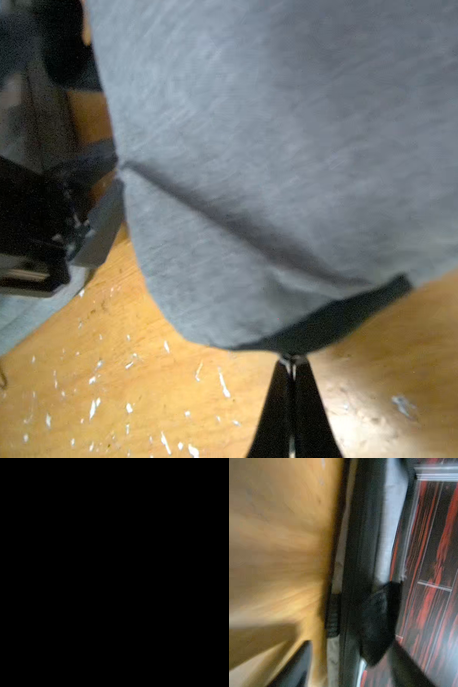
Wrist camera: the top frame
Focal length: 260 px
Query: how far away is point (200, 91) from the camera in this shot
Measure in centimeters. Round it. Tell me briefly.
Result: Measured from the camera, point (200, 91) is 10 centimeters away.
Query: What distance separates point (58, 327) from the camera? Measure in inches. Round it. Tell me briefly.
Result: Looking through the camera, point (58, 327) is about 10 inches away.
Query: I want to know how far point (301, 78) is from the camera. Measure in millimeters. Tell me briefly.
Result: Seen from the camera, point (301, 78) lies at a depth of 80 millimeters.
